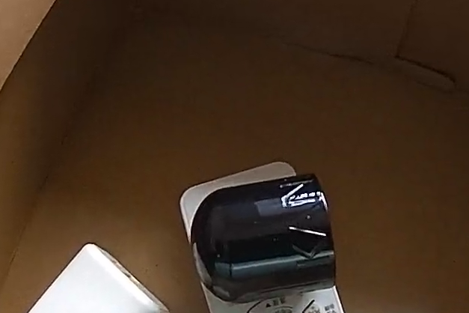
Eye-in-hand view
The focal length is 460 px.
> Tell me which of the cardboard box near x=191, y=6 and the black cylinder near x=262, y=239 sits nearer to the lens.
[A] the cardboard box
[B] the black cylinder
B
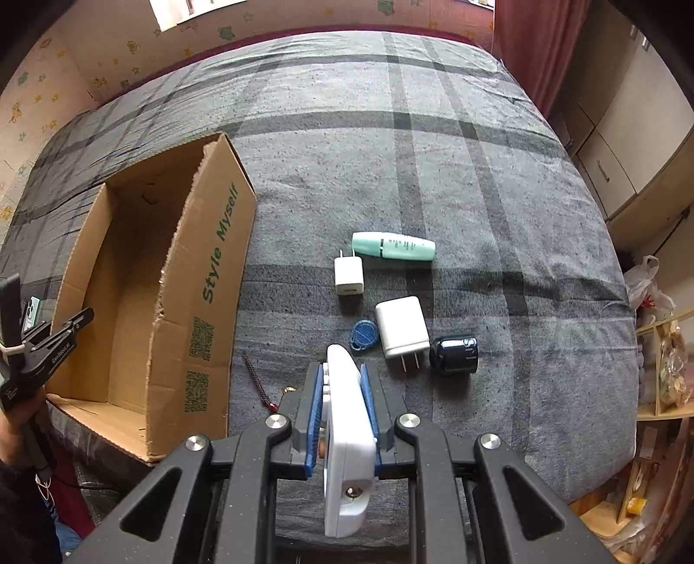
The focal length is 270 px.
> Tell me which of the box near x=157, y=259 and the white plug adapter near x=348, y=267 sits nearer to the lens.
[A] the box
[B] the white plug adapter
B
